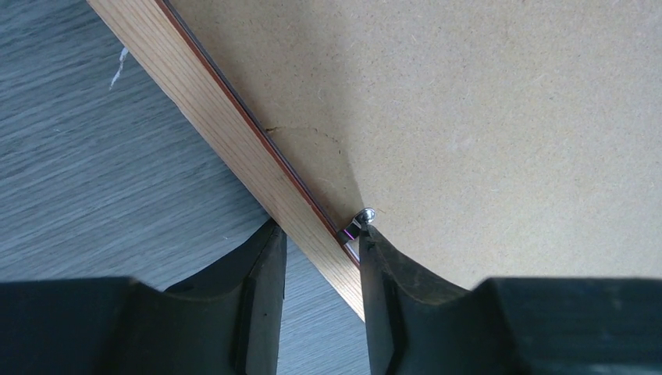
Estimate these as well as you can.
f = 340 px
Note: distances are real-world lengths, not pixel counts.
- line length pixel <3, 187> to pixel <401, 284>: 13.9 cm
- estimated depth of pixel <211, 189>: 13.7 cm
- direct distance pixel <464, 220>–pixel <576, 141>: 6.3 cm
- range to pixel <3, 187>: 11.7 cm
